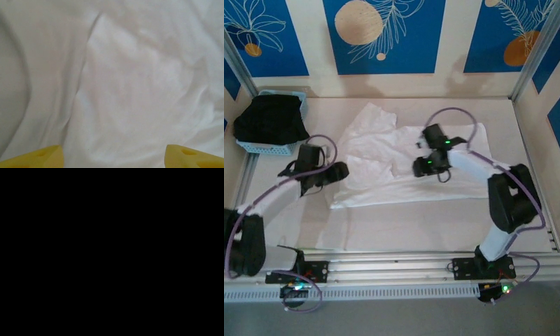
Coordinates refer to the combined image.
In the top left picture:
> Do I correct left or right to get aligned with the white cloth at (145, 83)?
right
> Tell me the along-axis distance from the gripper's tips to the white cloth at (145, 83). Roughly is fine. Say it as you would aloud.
twelve centimetres
